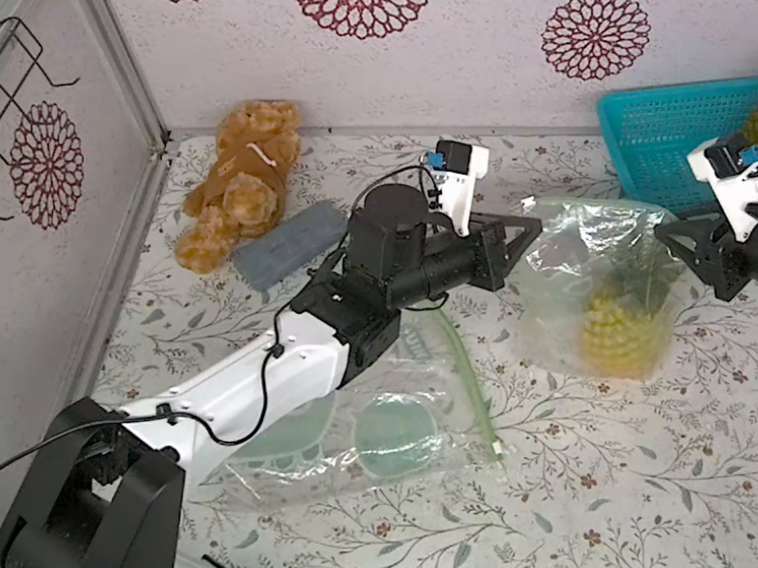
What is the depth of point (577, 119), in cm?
125.9
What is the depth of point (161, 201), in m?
1.161
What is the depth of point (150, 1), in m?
1.074
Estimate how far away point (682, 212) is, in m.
0.744
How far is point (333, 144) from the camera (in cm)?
123.3
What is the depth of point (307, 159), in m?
1.212
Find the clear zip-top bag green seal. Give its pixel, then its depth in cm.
(427, 410), 91.8 cm
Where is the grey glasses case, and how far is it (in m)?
(272, 256), 1.038 m
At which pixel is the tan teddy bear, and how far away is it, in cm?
(239, 198), 94.6 cm
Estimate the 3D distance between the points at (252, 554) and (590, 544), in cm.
38.0
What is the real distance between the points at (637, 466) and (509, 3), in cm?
67.0
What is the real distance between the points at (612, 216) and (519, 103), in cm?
52.2
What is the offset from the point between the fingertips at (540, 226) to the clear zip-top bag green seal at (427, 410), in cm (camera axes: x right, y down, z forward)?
-12.9, 23.6, 13.5
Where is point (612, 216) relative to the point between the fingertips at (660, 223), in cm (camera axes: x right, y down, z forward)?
-4.8, -0.7, 0.7
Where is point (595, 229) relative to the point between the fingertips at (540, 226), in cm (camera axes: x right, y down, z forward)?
5.6, 0.3, -1.4
